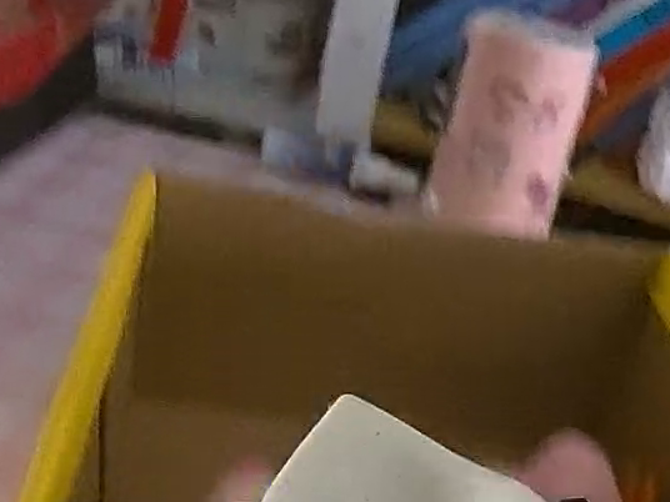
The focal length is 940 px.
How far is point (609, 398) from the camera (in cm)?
44.0
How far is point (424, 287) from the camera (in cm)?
40.6
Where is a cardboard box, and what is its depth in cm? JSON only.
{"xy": [240, 311], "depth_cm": 40.4}
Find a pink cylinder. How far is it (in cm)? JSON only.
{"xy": [525, 80], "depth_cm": 54.2}
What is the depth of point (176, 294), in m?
0.396
